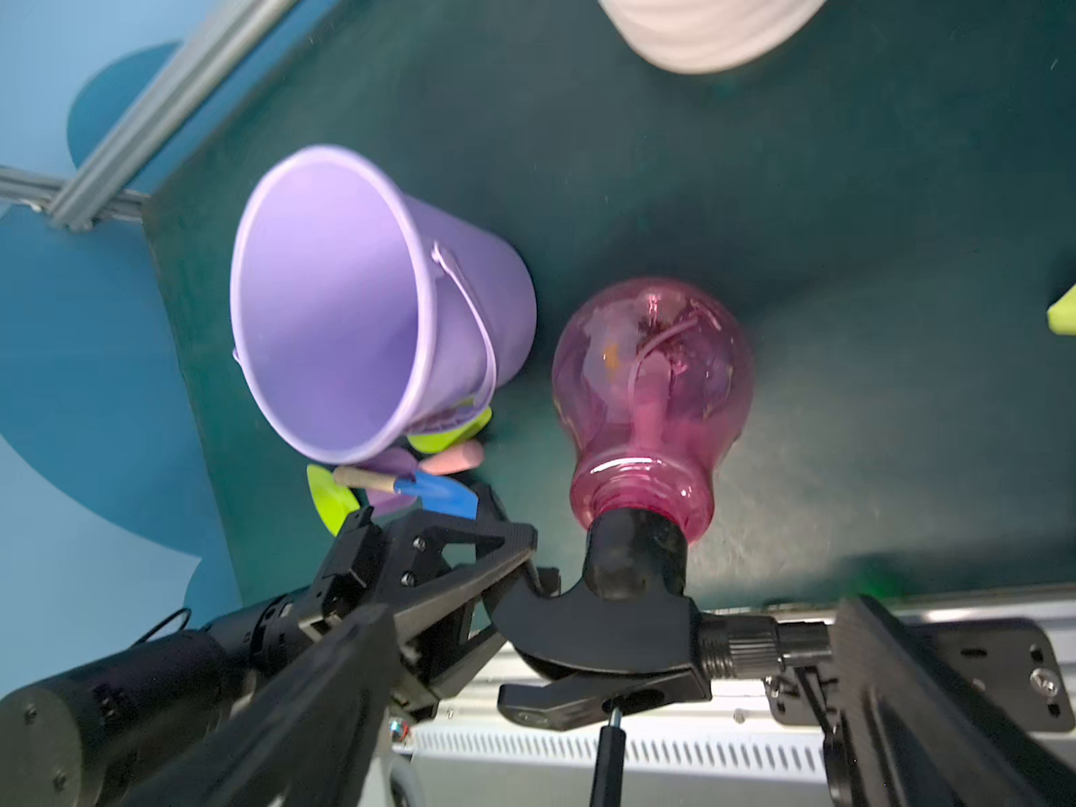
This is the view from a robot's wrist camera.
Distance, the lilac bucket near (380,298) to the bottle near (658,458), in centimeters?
36.9 cm
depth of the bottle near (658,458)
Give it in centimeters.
22.7 cm
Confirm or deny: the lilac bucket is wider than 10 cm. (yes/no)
Yes
